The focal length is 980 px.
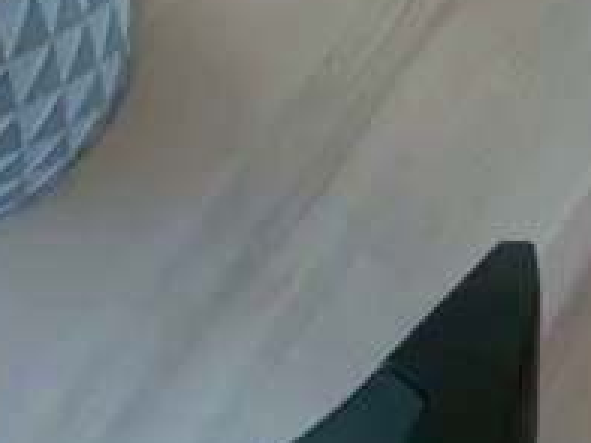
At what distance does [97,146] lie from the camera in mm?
305

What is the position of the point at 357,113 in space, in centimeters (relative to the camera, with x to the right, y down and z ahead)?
(1.9, -3.3, 29.6)

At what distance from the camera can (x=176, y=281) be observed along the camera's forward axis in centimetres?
30.1

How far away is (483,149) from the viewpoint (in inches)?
11.45

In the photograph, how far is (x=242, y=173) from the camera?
29.9 centimetres

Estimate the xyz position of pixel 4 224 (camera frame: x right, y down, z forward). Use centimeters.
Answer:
(-8.2, 0.0, 30.7)

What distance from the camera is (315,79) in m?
0.297

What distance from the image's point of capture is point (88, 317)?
11.96 inches

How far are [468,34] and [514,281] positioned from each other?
0.212 meters

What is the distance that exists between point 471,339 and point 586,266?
0.220 m

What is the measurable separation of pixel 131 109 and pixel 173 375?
79 mm

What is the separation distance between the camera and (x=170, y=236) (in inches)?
11.87

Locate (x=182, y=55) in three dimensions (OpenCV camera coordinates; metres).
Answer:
(-0.032, -0.050, 0.302)

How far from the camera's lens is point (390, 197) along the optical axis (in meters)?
0.294

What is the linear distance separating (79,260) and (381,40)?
0.357 feet

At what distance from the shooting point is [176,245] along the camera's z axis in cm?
30.1
